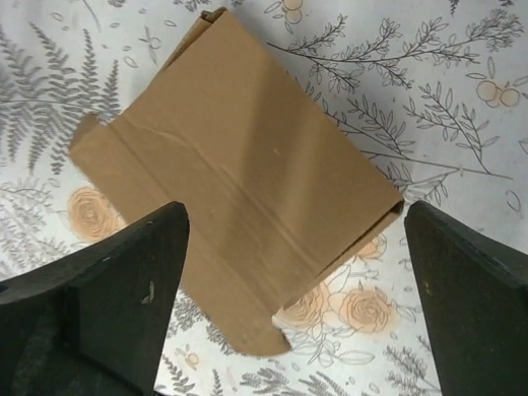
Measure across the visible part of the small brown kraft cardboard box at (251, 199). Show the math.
Physical span ≈ 12.4 cm
Endpoints: (149, 87), (323, 278)
Apparent span = √((323 − 149)² + (278 − 87)²) = 258 px
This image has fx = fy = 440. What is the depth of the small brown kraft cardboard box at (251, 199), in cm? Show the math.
Depth = focal length × physical span ÷ apparent span = 440 × 12.4 ÷ 258 = 21.1 cm
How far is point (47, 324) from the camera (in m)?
0.067
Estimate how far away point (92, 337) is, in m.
0.082
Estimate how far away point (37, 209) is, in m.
0.308
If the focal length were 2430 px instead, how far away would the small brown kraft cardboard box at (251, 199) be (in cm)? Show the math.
Depth = focal length × physical span ÷ apparent span = 2430 × 12.4 ÷ 258 = 116.8 cm
